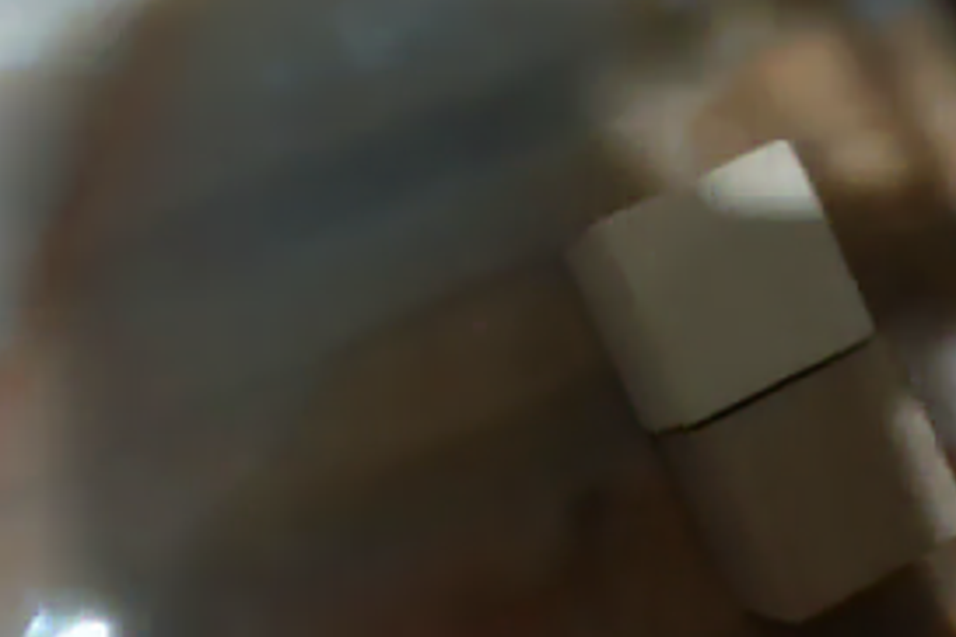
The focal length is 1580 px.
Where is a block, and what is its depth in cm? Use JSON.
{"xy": [712, 271], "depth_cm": 21.2}
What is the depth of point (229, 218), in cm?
22.8
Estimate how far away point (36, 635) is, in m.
0.220
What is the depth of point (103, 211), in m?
0.224
